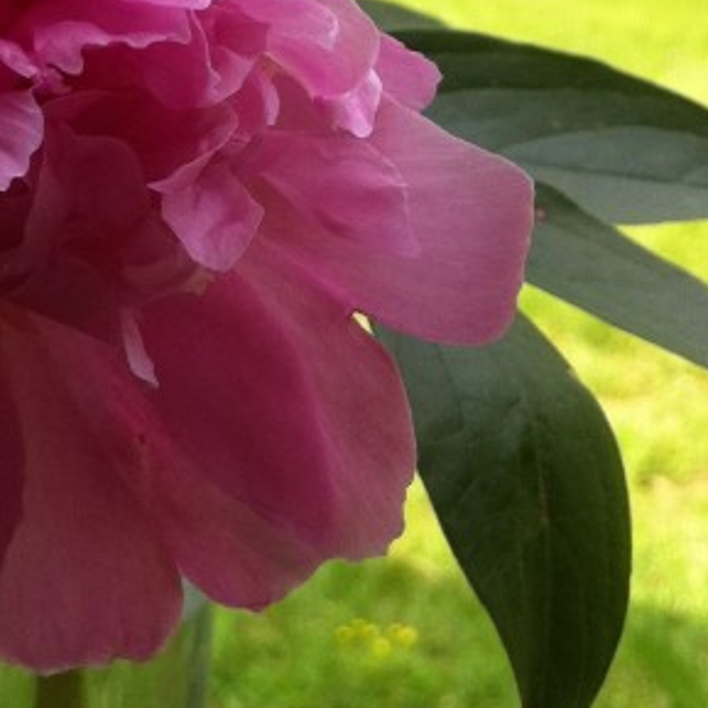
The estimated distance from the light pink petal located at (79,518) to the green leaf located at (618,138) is 15.0 cm.
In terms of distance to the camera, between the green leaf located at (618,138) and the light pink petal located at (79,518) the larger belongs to the green leaf.
